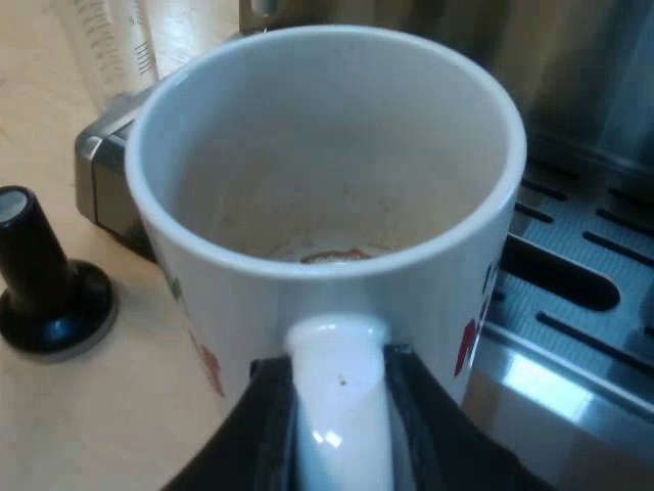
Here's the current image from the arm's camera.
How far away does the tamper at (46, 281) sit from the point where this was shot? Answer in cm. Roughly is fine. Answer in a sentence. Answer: The tamper at (46, 281) has a depth from the camera of 26 cm.
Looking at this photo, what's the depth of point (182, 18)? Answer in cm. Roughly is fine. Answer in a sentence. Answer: Looking through the camera, point (182, 18) is about 48 cm away.
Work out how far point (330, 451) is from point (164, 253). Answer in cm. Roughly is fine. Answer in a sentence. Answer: In the real scene, point (330, 451) and point (164, 253) are separated by 5 cm, point to point.
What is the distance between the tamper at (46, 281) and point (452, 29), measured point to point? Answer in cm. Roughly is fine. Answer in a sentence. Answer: The actual distance between the tamper at (46, 281) and point (452, 29) is close to 21 cm.
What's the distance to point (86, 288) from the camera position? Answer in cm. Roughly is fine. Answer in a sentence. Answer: The camera depth at point (86, 288) is 28 cm.
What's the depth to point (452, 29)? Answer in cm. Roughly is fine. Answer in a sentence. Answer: The camera depth at point (452, 29) is 28 cm.
